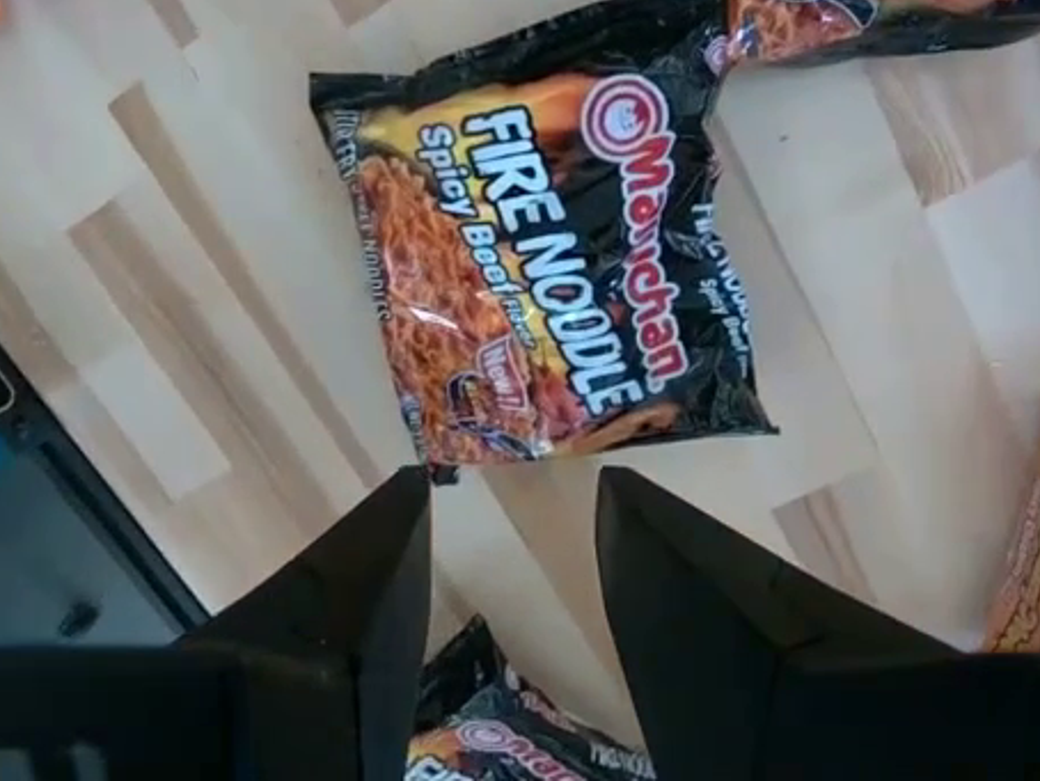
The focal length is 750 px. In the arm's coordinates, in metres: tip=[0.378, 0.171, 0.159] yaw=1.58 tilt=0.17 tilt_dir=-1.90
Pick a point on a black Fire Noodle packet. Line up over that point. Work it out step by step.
Black Fire Noodle packet: at (553, 266)
Where the gripper would land: (547, 314)
Error right in the picture ≈ 0.001 m
Error up in the picture ≈ 0.015 m
Picture right, in the arm's axes = (cos(yaw), sin(yaw)) = (cos(1.58), sin(1.58)) = (-0.009, 1.000)
Picture up, in the arm's axes = (-sin(yaw), cos(yaw)) = (-1.000, -0.009)
Move = error right × picture right + error up × picture up = 0.001 × (-0.009, 1.000) + 0.015 × (-1.000, -0.009) = (-0.015, 0.001) m
Goal = tip + move = (0.378, 0.171) + (-0.015, 0.001) = (0.363, 0.172) m
Distance to move = √((-0.015)² + 0.001²) = 0.015 m
Lined up before the move (within 0.02 m)? 0.015 < 0.02, so yes
